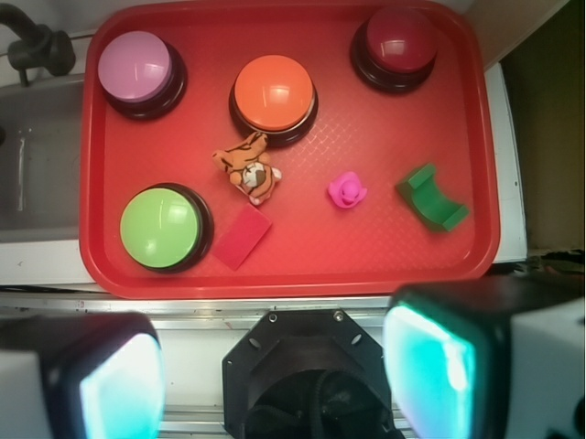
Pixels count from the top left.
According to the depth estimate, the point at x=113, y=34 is 356mm from the camera.
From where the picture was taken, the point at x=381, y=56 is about 323mm away.
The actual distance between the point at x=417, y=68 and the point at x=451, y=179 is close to 133mm.
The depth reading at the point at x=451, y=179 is 349mm.
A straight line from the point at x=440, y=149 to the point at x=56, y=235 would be 480mm long.
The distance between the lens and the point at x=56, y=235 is 358mm.
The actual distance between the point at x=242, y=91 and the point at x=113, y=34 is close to 198mm.
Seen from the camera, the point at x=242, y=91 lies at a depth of 319mm.
